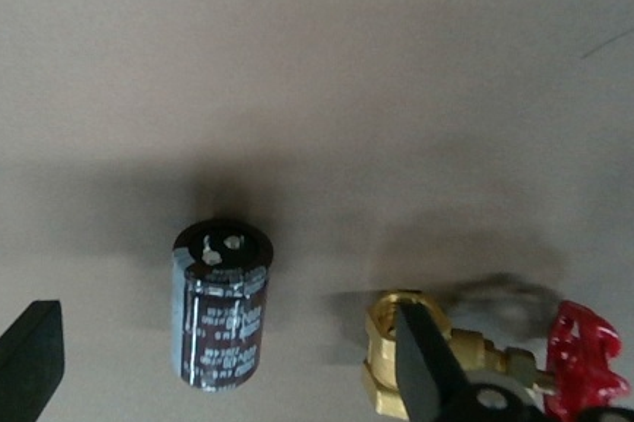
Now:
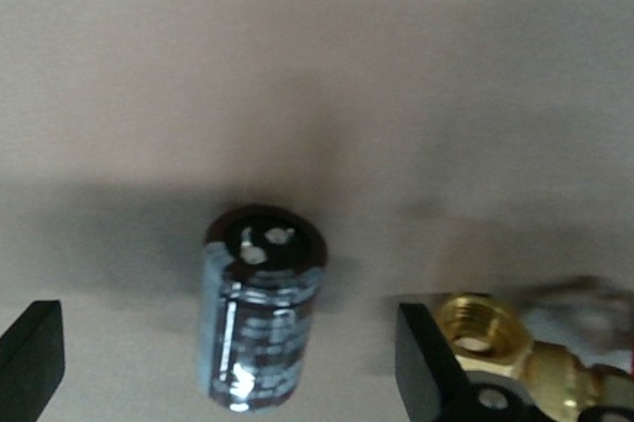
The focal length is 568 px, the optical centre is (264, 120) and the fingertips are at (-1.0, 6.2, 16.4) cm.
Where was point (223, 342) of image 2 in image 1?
[189, 330]
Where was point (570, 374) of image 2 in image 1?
[481, 355]
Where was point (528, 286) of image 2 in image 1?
[452, 283]
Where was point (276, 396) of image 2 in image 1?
[236, 376]
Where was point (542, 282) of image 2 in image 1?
[464, 279]
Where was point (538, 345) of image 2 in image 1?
[456, 332]
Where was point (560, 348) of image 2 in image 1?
[476, 334]
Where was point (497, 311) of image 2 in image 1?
[424, 305]
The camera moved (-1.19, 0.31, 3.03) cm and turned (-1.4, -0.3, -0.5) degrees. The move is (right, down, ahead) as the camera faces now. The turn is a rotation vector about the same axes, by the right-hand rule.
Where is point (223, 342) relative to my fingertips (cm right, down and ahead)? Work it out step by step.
In image 1: (189, 330)
Lens distortion: small
Corrected for the turn = (189, 330) rotated by (1.4, 0.3, 0.5) degrees = (191, 314)
Parallax in x = 191 - 223 = -32 px
Pixels from centre = 191 - 264 = -73 px
Depth = (focal length * move right - pixels from centre * move ahead) / parallax = (568 * (-1.19) - (-73) * 3.03) / (-32) = (-675.92 - (-221.19)) / (-32) = -454.73 / (-32) = 14.2 cm
Right of the camera = (x - centre x) * depth / focal length = (223 - 264) * 14.2 / 568 = -1.0 cm
Down from the camera = (y - centre y) * depth / focal length = (342 - 120) * 14.2 / 568 = 5.5 cm
From the fingertips = (right, down, depth) - fingertips = (-1.0, 5.5, 14.2) - (-1.0, 6.2, 16.4) = (0.0, -0.7, -2.2) cm
If I closed now, would that point be between the fingertips? yes
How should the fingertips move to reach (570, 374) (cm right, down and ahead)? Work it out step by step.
In image 1: (481, 355)
Lens distortion: small
Corrected for the turn = (481, 355) rotated by (1.4, 0.3, 0.5) degrees = (480, 341)
Parallax in x = 480 - 570 = -90 px
Pixels from centre = 480 - 264 = 216 px
Depth = (focal length * move right - pixels from centre * move ahead) / parallax = (568 * (-1.19) - 216 * 3.03) / (-90) = (-675.92 - 654.48) / (-90) = -1330.4 / (-90) = 14.8 cm
Right of the camera: about 8.1 cm
Down from the camera: about 6.7 cm
From the fingertips = (right, down, depth) - fingertips = (8.1, 6.7, 14.8) - (-1.0, 6.2, 16.4) = (9.1, 0.5, -1.6) cm
If I closed now, would that point be between the fingertips? no
